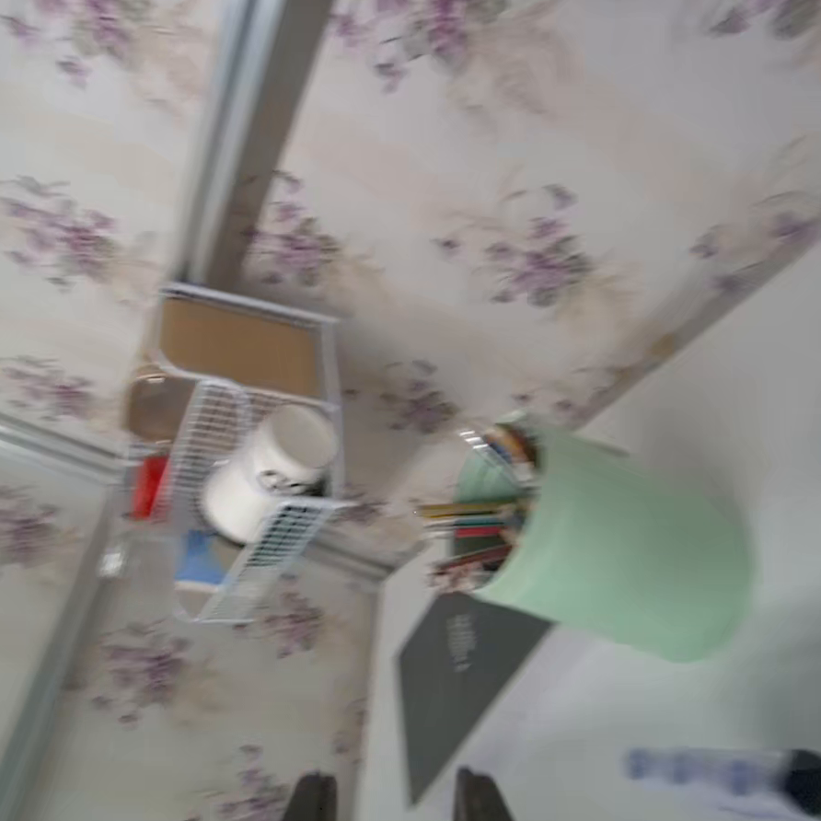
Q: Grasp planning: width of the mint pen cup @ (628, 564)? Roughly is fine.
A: 0.09 m
